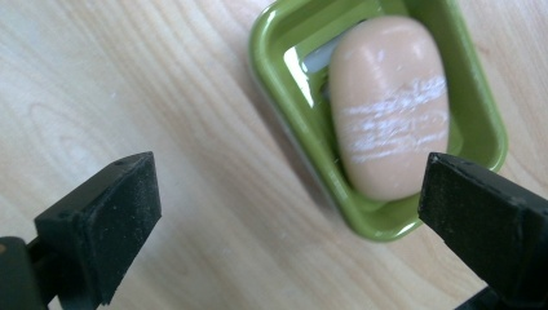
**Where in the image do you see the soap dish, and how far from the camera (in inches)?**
[291, 109], 5 inches

